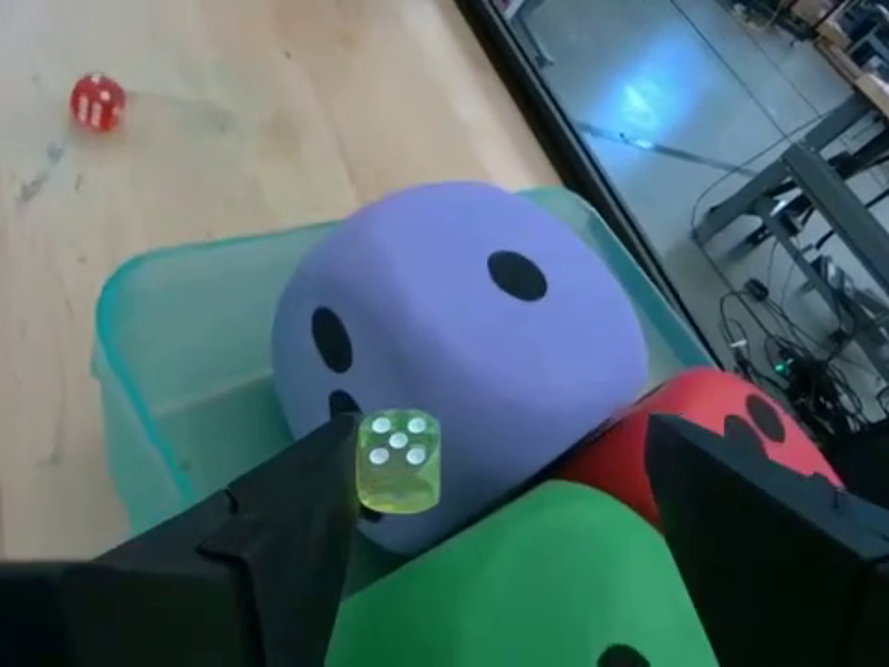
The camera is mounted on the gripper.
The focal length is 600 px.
### If the picture loses rows of pixels from its bottom, does the green die seen at (497, 584) outlast the tiny yellow-green die seen at (399, 460)?
No

### Sorting the tiny yellow-green die seen at (399, 460) and the purple die seen at (443, 334) by pixel row counted from the top, smallest first, which ends up first in the list: the purple die seen at (443, 334) or the tiny yellow-green die seen at (399, 460)?
The purple die

